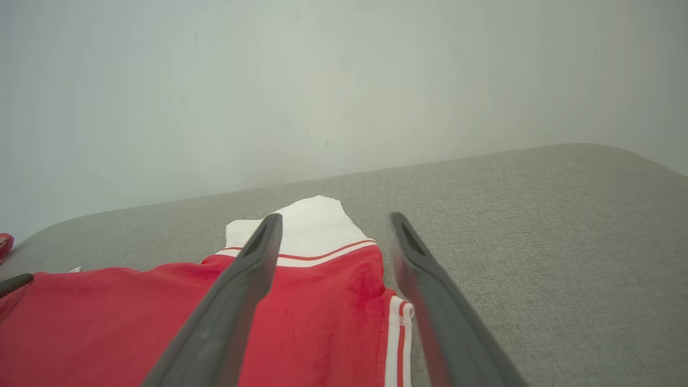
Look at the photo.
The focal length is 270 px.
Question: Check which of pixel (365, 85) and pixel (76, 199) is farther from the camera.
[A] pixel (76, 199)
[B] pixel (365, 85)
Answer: A

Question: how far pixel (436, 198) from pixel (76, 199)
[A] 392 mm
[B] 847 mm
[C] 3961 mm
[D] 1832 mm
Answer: B

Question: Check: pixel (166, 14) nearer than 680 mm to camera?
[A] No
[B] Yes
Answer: B

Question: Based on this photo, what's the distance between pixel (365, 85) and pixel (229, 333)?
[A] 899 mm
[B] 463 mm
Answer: B

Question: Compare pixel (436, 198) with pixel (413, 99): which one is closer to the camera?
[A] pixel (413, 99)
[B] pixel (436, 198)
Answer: B

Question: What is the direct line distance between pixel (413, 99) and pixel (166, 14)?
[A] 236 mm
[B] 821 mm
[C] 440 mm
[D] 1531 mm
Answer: C

